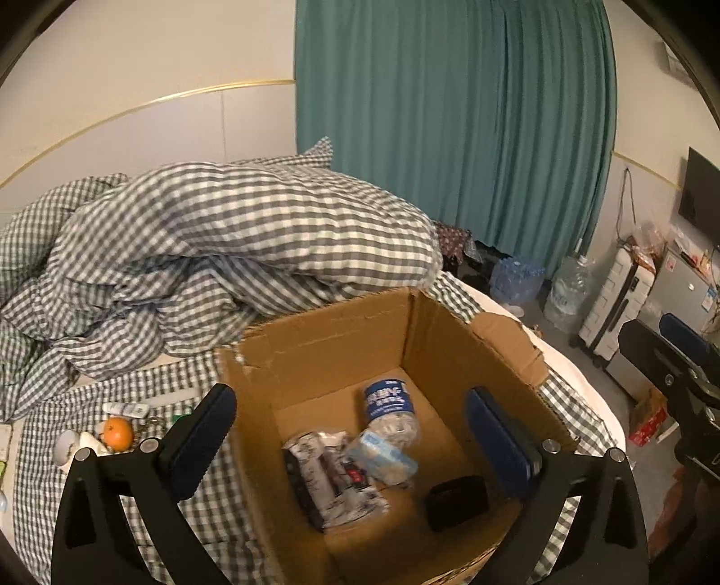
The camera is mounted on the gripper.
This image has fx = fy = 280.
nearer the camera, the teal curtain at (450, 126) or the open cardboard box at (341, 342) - the open cardboard box
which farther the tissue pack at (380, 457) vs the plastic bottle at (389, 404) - the plastic bottle
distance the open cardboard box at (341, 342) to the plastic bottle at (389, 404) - 9.8 cm
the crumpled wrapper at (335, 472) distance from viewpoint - 24.9 cm
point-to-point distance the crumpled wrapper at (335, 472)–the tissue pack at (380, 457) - 5.0 cm
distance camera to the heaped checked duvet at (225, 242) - 31.4 cm
